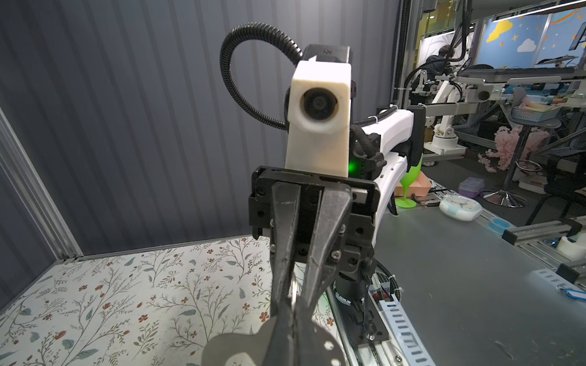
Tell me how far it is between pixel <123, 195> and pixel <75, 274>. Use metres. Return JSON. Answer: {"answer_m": 0.211}
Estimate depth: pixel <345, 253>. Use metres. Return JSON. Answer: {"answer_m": 0.170}
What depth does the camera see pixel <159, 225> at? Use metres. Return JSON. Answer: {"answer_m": 0.687}
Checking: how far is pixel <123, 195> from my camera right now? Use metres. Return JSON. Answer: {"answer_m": 0.634}
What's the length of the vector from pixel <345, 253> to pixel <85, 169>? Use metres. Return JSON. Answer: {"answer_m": 0.746}
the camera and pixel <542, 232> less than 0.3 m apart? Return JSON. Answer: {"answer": false}
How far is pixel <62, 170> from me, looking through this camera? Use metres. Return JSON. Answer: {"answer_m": 0.586}
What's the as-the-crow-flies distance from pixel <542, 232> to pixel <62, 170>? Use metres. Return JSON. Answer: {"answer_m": 1.291}
